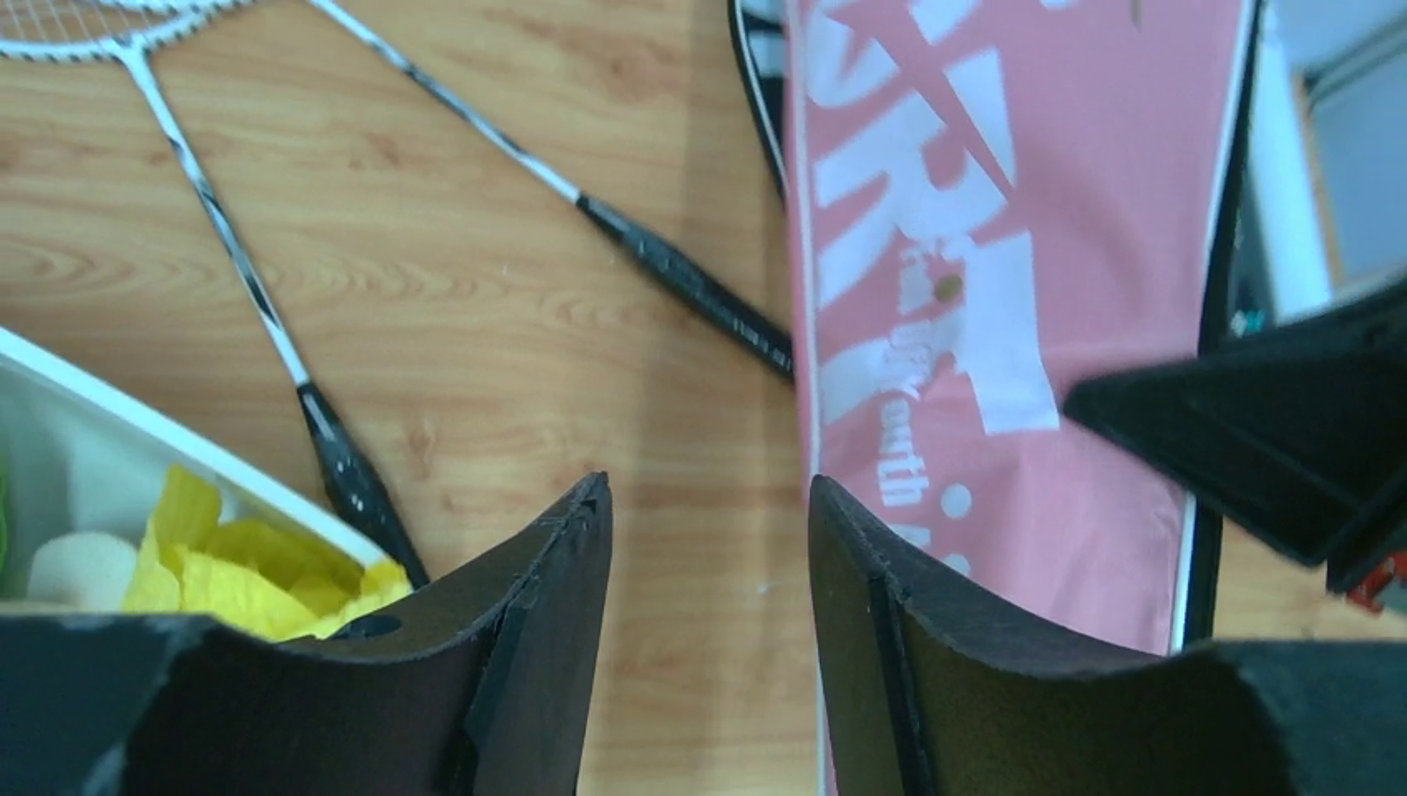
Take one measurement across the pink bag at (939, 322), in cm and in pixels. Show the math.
Actual size ≈ 15.6 cm
Edge pixels: (794, 321), (1199, 326)
Size in pixels = √((1199 - 794)² + (326 - 321)²) = 405 px
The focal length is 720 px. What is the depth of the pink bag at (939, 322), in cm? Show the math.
Depth = focal length · actual size / size in pixels = 720 · 15.6 / 405 = 27.7 cm
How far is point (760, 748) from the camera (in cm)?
40.4
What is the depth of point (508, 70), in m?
0.453
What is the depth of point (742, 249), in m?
0.474
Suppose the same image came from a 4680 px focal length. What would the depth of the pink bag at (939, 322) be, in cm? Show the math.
Depth = focal length · actual size / size in pixels = 4680 · 15.6 / 405 = 180.3 cm
